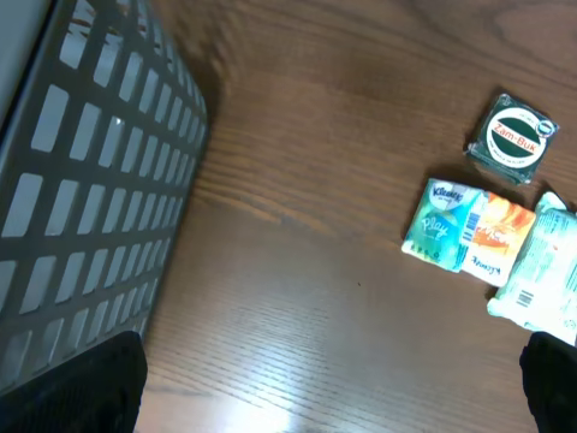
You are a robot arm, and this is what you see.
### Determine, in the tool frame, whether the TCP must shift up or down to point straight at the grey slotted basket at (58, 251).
Go down.

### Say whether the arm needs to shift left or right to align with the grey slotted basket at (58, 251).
Left, I think.

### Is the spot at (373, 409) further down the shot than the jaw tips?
Yes.

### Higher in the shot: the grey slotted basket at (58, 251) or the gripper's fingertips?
In the shot, the grey slotted basket at (58, 251) appears higher than the gripper's fingertips.

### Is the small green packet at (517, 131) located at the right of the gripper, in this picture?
Yes

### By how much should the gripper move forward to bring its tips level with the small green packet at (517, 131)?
Estimated 28.6 centimetres.

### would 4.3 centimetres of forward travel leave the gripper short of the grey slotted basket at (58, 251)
Yes

